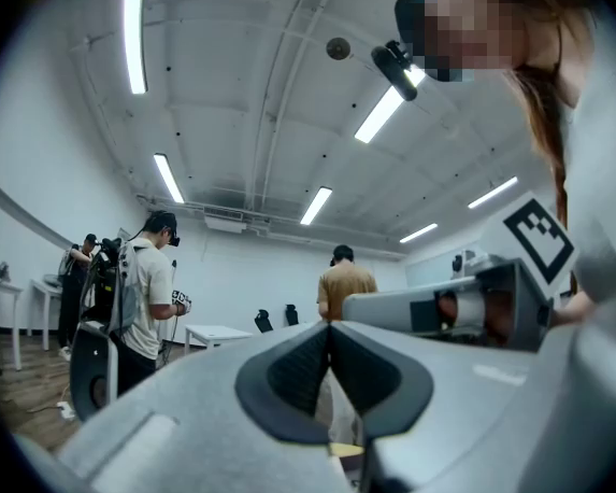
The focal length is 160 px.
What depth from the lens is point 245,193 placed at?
2950mm

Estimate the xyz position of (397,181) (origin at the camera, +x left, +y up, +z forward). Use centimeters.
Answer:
(-182.0, 134.0, 290.3)

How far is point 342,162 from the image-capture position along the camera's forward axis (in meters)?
2.585

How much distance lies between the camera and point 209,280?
3100 mm

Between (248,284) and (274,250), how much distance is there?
3.180 ft

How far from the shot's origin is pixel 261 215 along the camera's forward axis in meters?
3.343

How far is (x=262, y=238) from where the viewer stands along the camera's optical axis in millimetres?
3754

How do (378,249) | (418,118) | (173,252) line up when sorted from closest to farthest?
(418,118) → (173,252) → (378,249)

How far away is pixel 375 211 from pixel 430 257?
215.4 centimetres

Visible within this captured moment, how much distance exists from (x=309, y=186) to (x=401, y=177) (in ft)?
6.221

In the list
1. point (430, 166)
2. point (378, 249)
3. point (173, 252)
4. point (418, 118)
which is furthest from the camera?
point (378, 249)

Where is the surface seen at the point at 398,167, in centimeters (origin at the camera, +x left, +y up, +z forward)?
(-167.6, 148.5, 258.2)

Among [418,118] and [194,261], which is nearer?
[418,118]

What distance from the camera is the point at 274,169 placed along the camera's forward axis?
2.732 meters

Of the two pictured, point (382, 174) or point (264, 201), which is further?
point (264, 201)

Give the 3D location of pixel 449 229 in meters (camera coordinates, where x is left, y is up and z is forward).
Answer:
(-3.858, 0.442, 3.499)

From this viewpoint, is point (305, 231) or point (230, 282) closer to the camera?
point (230, 282)

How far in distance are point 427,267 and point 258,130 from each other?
5.108 m

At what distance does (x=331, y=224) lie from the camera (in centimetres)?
423.5

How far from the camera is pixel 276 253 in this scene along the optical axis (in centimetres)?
374.9

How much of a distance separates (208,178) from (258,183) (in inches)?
38.37

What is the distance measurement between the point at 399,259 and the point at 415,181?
9.569 ft

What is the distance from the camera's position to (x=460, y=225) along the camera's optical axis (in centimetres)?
321.4
